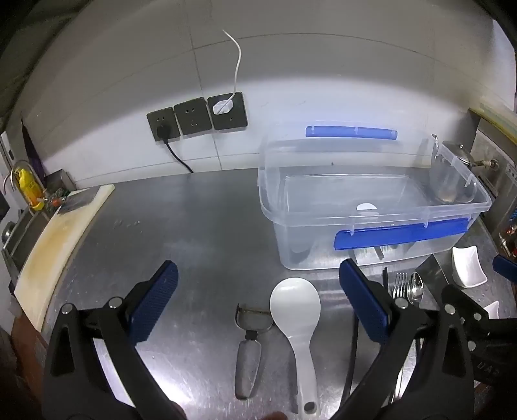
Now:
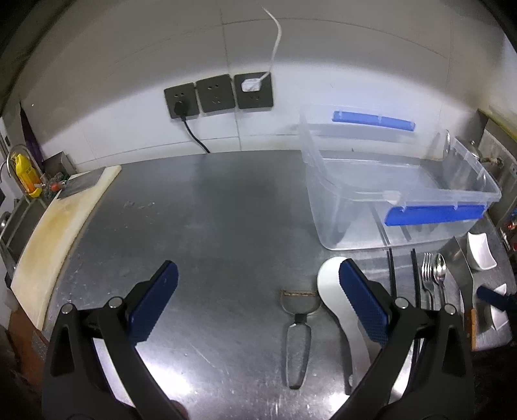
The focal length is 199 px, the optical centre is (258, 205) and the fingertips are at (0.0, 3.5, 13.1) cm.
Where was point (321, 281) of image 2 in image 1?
[273, 301]
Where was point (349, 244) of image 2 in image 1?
[312, 263]
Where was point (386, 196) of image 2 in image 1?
[337, 220]
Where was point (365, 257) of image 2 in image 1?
[328, 277]
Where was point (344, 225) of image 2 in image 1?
[304, 246]
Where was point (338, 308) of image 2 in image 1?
[289, 327]
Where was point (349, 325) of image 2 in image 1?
[298, 345]
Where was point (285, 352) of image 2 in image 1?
[237, 365]
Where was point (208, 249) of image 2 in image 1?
[183, 266]
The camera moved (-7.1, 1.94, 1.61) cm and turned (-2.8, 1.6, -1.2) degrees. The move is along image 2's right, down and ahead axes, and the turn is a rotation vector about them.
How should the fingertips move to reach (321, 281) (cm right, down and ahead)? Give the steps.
Match in image 1: (273, 301)
Lens distortion: small
Without the rotation = (273, 301) rotated by (2.8, -1.6, 1.2) degrees = (265, 289)
Parallax in x = 265 - 321 = -56 px
Pixels from centre = 265 - 258 = 7 px
Depth = (focal length * move right - pixels from centre * move ahead) / parallax = (199 * (-7.1) - 7 * 1.61) / (-56) = (-1412.9 - 11.27) / (-56) = -1424.17 / (-56) = 25.4 cm
Right of the camera ≈ 8.9 cm
Down from the camera ≈ 10.6 cm
Offset = (right, down, depth) - fingertips = (8.9, 10.6, 25.4) - (0.0, 3.5, 13.1) = (8.9, 7.1, 12.3) cm
Is that point where the fingertips would close? no
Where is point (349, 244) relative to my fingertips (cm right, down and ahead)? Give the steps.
Match in image 1: (312, 263)
Lens distortion: too large to triangulate
Depth by eye ≈ 28.8 cm
Right of the camera ≈ 14.5 cm
Down from the camera ≈ 6.1 cm
Offset = (right, down, depth) - fingertips = (14.5, 6.1, 28.8) - (0.0, 3.5, 13.1) = (14.5, 2.6, 15.7) cm
Is that point where the fingertips would close? no
